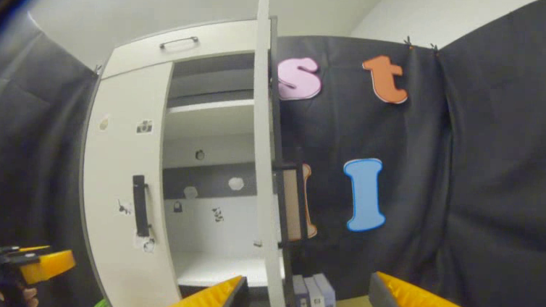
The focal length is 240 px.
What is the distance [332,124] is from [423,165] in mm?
411

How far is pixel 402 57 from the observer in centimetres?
89.9

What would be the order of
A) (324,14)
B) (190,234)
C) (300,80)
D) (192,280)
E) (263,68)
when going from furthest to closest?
(324,14) > (300,80) > (190,234) > (192,280) > (263,68)

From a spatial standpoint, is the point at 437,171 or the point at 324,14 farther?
the point at 324,14

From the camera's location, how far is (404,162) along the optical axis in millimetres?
809

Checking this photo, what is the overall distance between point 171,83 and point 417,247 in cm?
116.2

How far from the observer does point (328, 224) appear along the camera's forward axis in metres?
0.81

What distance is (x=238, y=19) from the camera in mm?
593

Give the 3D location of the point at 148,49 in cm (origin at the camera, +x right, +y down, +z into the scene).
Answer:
(-37.9, -36.0, 55.7)

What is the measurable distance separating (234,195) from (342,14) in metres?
2.33

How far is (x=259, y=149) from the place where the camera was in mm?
227

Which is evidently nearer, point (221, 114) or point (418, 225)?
point (221, 114)

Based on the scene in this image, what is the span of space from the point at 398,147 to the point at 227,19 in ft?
2.65

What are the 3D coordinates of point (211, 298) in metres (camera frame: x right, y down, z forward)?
(-0.039, 0.091, 0.105)

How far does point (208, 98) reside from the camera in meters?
0.79

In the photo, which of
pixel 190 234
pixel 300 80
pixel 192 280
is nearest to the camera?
pixel 192 280

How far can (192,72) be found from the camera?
62.5 cm

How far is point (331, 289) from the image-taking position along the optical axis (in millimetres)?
505

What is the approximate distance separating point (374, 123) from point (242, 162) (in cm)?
52.6

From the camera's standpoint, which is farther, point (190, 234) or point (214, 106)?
point (190, 234)

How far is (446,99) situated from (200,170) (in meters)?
1.10

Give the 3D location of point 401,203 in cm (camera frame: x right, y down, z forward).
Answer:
(49.7, 21.4, 78.3)

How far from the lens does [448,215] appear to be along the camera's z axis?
748 millimetres
